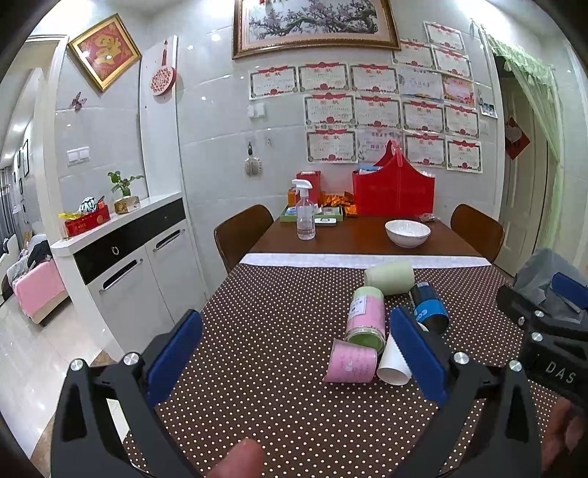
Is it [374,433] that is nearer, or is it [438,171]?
[374,433]

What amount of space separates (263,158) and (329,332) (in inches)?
42.74

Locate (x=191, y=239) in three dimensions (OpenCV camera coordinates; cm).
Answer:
(-73.8, -4.5, 148.1)

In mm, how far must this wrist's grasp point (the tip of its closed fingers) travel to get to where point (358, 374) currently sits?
225

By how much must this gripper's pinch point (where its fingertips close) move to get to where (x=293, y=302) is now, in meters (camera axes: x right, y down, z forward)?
(-0.006, 0.094, 0.375)

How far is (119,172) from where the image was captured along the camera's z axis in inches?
38.48

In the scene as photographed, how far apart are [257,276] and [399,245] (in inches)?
19.03

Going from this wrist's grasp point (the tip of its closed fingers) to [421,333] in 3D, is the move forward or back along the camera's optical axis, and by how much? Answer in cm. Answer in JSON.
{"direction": "back", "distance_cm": 5.1}

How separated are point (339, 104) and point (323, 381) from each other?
1.23m

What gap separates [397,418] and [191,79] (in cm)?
176.6

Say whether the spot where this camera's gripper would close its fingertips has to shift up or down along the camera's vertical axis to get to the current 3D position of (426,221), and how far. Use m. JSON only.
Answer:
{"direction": "up", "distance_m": 0.152}

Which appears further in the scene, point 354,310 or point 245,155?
point 245,155

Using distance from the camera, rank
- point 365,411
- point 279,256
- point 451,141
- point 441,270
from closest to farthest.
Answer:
point 365,411, point 441,270, point 279,256, point 451,141

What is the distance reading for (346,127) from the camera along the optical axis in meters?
1.08

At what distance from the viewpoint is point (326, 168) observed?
119.3cm

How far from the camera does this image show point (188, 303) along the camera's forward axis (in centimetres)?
142.1

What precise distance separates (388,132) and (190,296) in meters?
1.64

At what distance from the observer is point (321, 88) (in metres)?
1.01

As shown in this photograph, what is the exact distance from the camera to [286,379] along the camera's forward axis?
31.8 centimetres

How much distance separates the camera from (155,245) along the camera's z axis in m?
1.13

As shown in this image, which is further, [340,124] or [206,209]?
[206,209]

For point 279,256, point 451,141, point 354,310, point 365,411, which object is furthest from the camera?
point 451,141

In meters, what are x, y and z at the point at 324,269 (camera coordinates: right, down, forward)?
(0.080, 0.066, 0.627)

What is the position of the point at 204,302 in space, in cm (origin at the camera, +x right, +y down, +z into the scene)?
(-70.9, 44.3, 162.8)

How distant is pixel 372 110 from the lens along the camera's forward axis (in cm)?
101.6

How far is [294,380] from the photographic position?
1.037 feet

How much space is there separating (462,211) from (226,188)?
137.3cm
